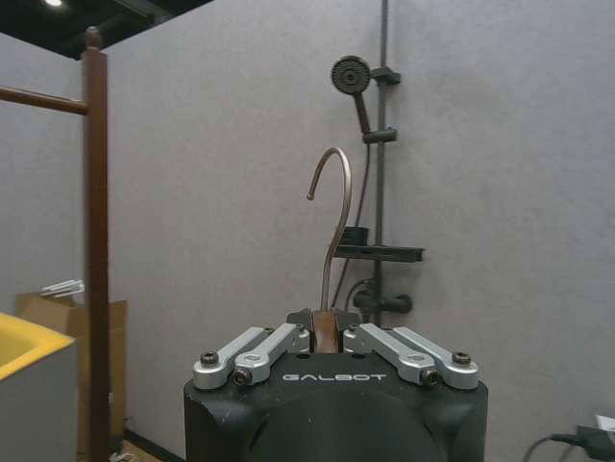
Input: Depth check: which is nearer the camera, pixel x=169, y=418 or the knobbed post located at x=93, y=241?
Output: knobbed post located at x=93, y=241
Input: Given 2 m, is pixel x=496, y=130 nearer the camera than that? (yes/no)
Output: Yes
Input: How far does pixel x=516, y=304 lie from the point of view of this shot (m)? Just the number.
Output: 1.038
